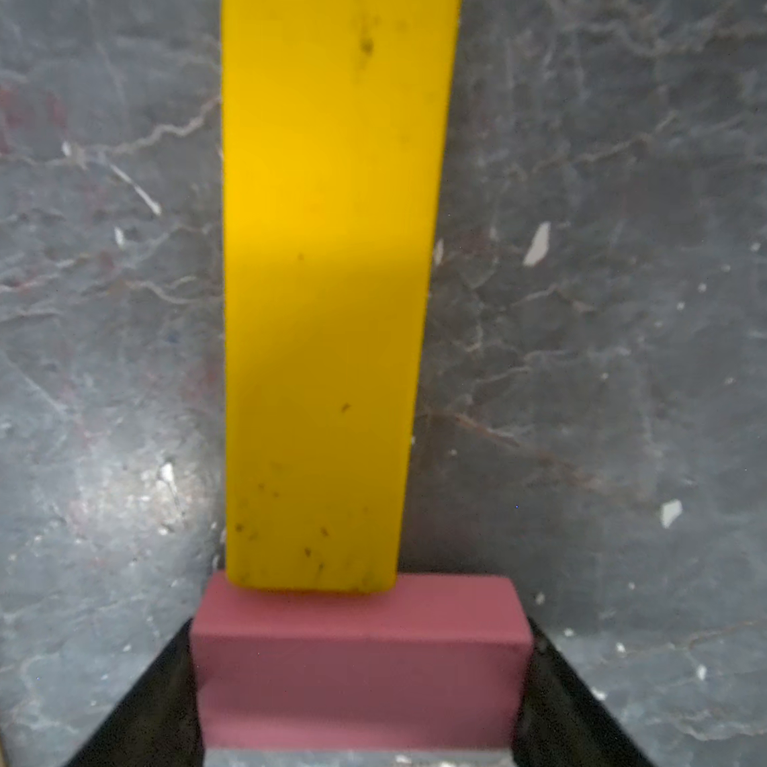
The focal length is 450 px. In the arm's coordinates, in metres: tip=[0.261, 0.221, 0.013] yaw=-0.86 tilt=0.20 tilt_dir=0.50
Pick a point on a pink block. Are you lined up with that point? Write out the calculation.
Pink block: pixel (361, 674)
Going straight down, the gripper lands at: (373, 638)
Gap right in the picture ≈ -0.003 m
Gap up in the picture ≈ 0.006 m (measured parallel to the ground, though from here the point appears below the landing spot)
Picture right, in the arm's axes = (cos(yaw), sin(yaw)) = (cos(-0.86), sin(-0.86)) = (0.652, -0.758)
Picture up, in the arm's axes = (-sin(yaw), cos(yaw)) = (0.758, 0.652)
Move = gap right × picture right + gap up × picture up = -0.003 × (0.652, -0.758) + 0.006 × (0.758, 0.652) = (0.003, 0.006) m
Target = tip + move = (0.261, 0.221) + (0.003, 0.006) = (0.264, 0.227) m
Length of the move = √(0.003² + 0.006²) = 0.007 m
Lined up (within 0.02 m)? 0.007 < 0.02, so yes
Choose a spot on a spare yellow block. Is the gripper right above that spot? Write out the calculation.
Spare yellow block: pixel (324, 289)
Going straight down, the gripper lands at: (373, 638)
Gap right in the picture ≈ -0.007 m
Gap up in the picture ≈ 0.068 m
Picture right, in the arm's axes = (cos(yaw), sin(yaw)) = (cos(-0.86), sin(-0.86)) = (0.652, -0.758)
Picture up, in the arm's axes = (-sin(yaw), cos(yaw)) = (0.758, 0.652)
Move = gap right × picture right + gap up × picture up = -0.007 × (0.652, -0.758) + 0.068 × (0.758, 0.652) = (0.047, 0.050) m
Target = tip + move = (0.261, 0.221) + (0.047, 0.050) = (0.308, 0.271) m
Length of the move = √(0.047² + 0.050²) = 0.069 m
Lined up (within 0.02 m)? 0.069 ≥ 0.02, so no
